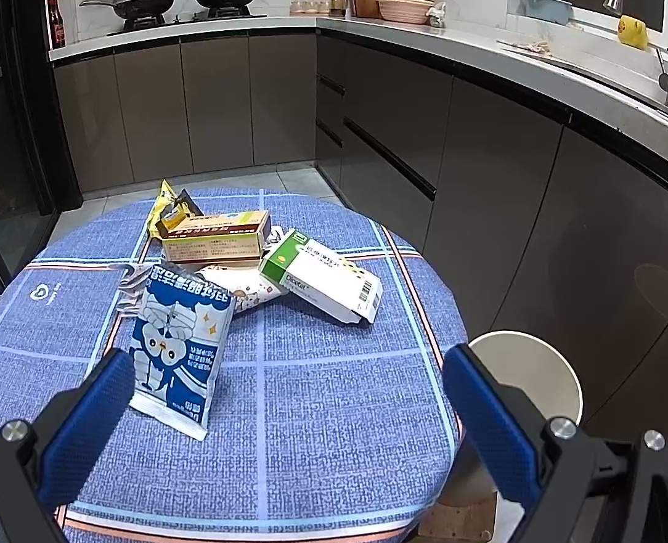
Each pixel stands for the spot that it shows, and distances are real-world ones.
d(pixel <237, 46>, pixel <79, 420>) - 69.8 inches
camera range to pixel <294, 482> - 10.1 inches
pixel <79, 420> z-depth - 2.8 inches
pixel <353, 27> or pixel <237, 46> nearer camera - Pixel <353, 27>
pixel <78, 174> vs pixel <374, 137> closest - Pixel <374, 137>
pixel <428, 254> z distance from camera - 43.0 inches
